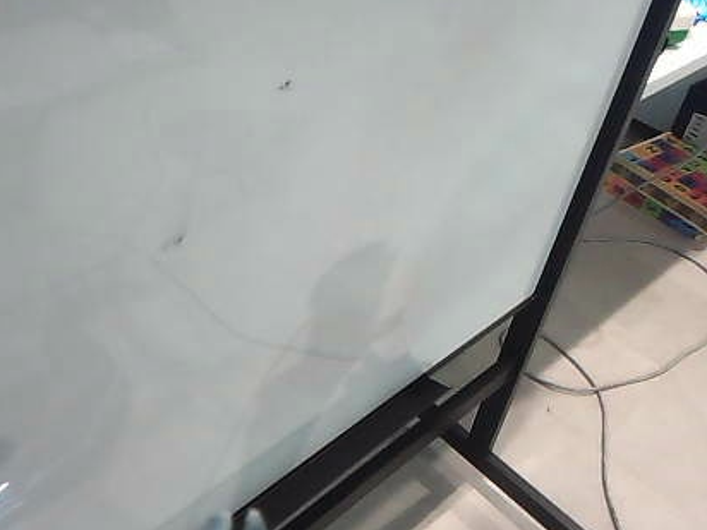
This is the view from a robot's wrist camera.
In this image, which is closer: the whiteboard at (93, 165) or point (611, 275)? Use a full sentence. Of the two, the whiteboard at (93, 165) and point (611, 275), the one nearest the camera is the whiteboard at (93, 165).
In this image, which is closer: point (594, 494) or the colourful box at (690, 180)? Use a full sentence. Of the two, point (594, 494) and the colourful box at (690, 180), the one nearest the camera is point (594, 494).
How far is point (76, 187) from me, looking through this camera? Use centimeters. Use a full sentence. The camera sees point (76, 187) at a depth of 40.6cm.
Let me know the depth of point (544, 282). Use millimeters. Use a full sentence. Seen from the camera, point (544, 282) lies at a depth of 1125mm.
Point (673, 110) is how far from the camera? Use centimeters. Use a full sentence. Point (673, 110) is at a depth of 235.9cm.
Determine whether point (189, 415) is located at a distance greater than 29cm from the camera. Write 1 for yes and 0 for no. 1
